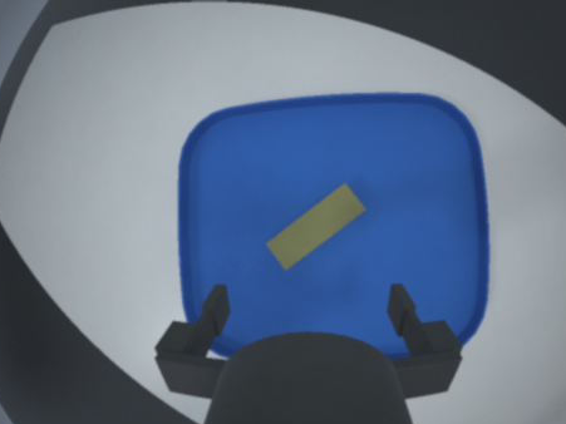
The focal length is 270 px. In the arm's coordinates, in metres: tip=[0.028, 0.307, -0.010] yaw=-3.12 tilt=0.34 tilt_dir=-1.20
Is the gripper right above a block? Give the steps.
Block: pixel (315, 226)
Spot straight below the gripper: (321, 275)
Offset right in the image ≈ -0.003 m
Offset up in the image ≈ 0.042 m
Image right, in the arm's axes = (cos(yaw), sin(yaw)) = (cos(-3.12), sin(-3.12)) = (-1.000, -0.022)
Image up, in the arm's axes = (-sin(yaw), cos(yaw)) = (0.022, -1.000)
Move = offset right × image right + offset up × image up = -0.003 × (-1.000, -0.022) + 0.042 × (0.022, -1.000) = (0.004, -0.042) m
Goal = tip + move = (0.028, 0.307) + (0.004, -0.042) = (0.032, 0.265) m
Distance to move = √(0.004² + (-0.042)²) = 0.042 m
Lined up (within 0.02 m)? 0.042 ≥ 0.02, so no
